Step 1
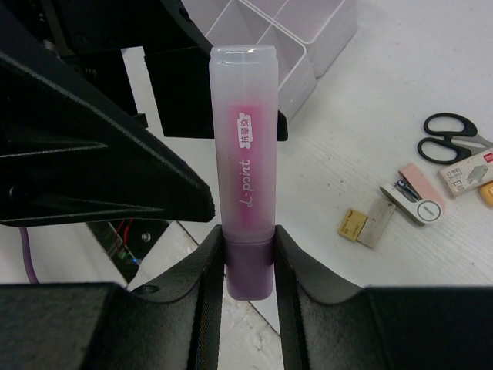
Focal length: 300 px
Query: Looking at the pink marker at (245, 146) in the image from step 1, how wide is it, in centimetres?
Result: Around 2.2 centimeters
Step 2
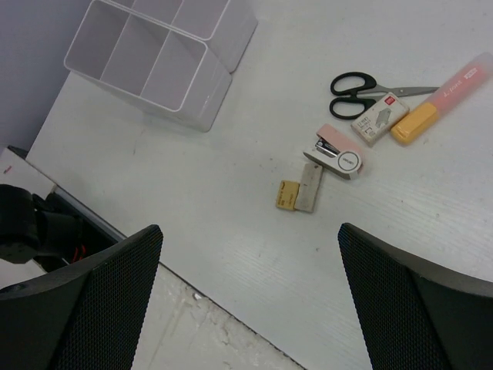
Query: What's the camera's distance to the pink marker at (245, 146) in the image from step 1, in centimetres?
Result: Around 10.6 centimeters
